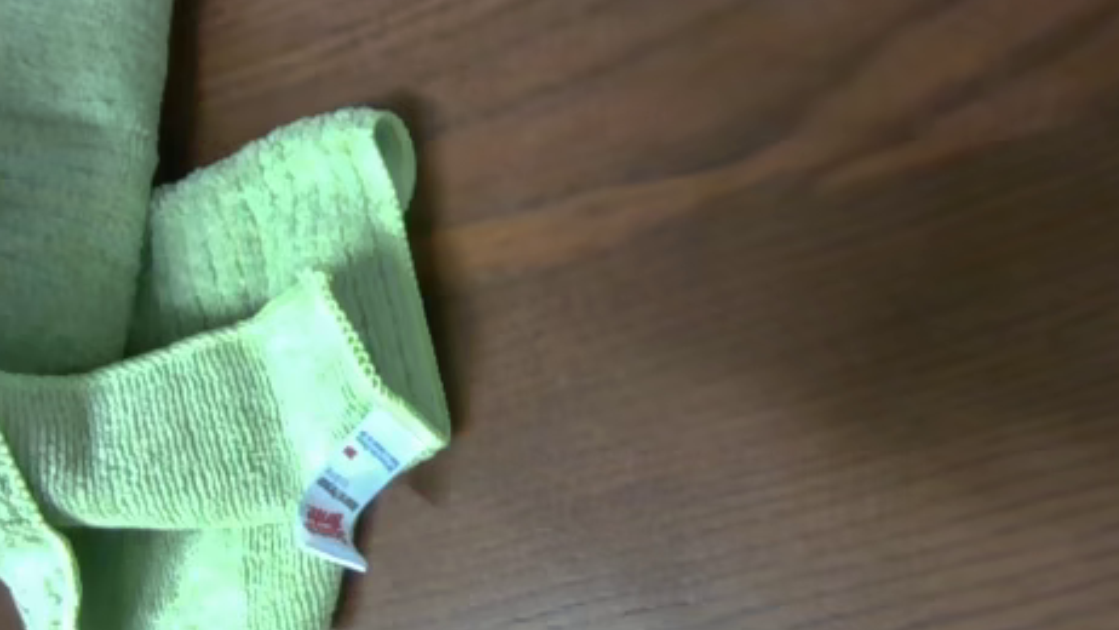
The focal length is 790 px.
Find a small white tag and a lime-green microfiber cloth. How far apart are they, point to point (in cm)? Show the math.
Small white tag: pixel (379, 449), depth ≈ 18.9 cm
Lime-green microfiber cloth: pixel (136, 434), depth ≈ 18.6 cm
Difference in the image plane ≈ 5.7 cm
Depth difference = 18.9 - 18.6 = 0.3 cm
Distance = √(difference in the image plane² + depth difference²) = √(5.7² + 0.3²) = 5.7 cm
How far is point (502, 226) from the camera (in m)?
0.211
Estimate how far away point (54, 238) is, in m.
0.197
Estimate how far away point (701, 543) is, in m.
0.193
